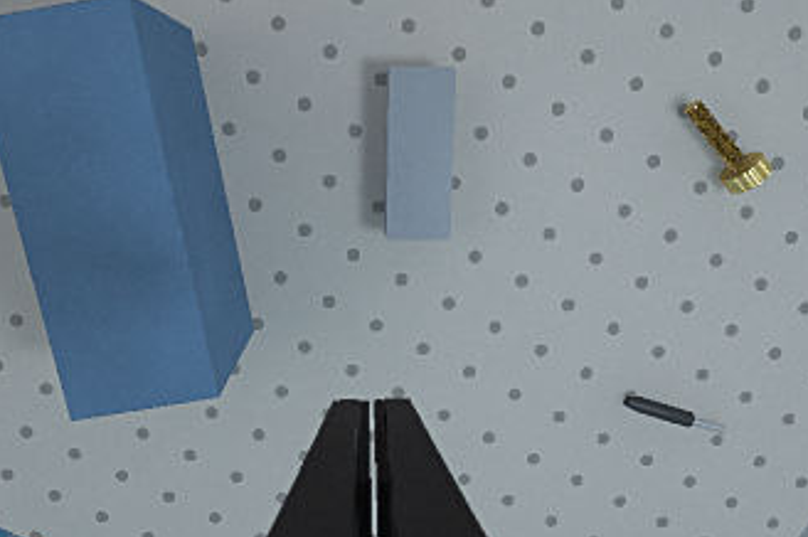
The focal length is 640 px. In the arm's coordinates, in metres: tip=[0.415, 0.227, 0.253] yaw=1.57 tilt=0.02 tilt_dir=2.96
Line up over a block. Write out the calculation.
Block: pixel (420, 151)
Going straight down, the gripper lands at: (365, 256)
Offset right in the image: about 0.024 m
Offset up in the image: about 0.048 m
Image right, in the arm's axes = (cos(yaw), sin(yaw)) = (cos(1.57), sin(1.57)) = (0.001, 1.000)
Image up, in the arm's axes = (-sin(yaw), cos(yaw)) = (-1.000, 0.001)
Move = offset right * image right + offset up * image up = 0.024 * (0.001, 1.000) + 0.048 * (-1.000, 0.001) = (-0.048, 0.024) m
Target = tip + move = (0.415, 0.227) + (-0.048, 0.024) = (0.367, 0.251) m
Distance to move = sqrt((-0.048)^2 + 0.024^2) = 0.054 m
Already lined up (within 0.02 m)? 0.054 >= 0.02, so no
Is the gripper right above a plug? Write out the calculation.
Plug: pixel (668, 415)
Going straight down, the gripper lands at: (365, 256)
Offset right in the image: about 0.141 m
Offset up in the image: about -0.079 m
Image right, in the arm's axes = (cos(yaw), sin(yaw)) = (cos(1.57), sin(1.57)) = (0.001, 1.000)
Image up, in the arm's axes = (-sin(yaw), cos(yaw)) = (-1.000, 0.001)
Move = offset right * image right + offset up * image up = 0.141 * (0.001, 1.000) + (-0.079) * (-1.000, 0.001) = (0.079, 0.141) m
Target = tip + move = (0.415, 0.227) + (0.079, 0.141) = (0.494, 0.368) m
Distance to move = sqrt(0.079^2 + 0.141^2) = 0.162 m
Lined up (within 0.02 m)? 0.162 >= 0.02, so no
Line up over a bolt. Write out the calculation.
Bolt: pixel (737, 163)
Going straight down, the gripper lands at: (365, 256)
Offset right in the image: about 0.162 m
Offset up in the image: about 0.039 m
Image right, in the arm's axes = (cos(yaw), sin(yaw)) = (cos(1.57), sin(1.57)) = (0.001, 1.000)
Image up, in the arm's axes = (-sin(yaw), cos(yaw)) = (-1.000, 0.001)
Move = offset right * image right + offset up * image up = 0.162 * (0.001, 1.000) + 0.039 * (-1.000, 0.001) = (-0.039, 0.162) m
Target = tip + move = (0.415, 0.227) + (-0.039, 0.162) = (0.376, 0.389) m
Distance to move = sqrt((-0.039)^2 + 0.162^2) = 0.167 m
Already lined up (within 0.02 m)? 0.167 >= 0.02, so no
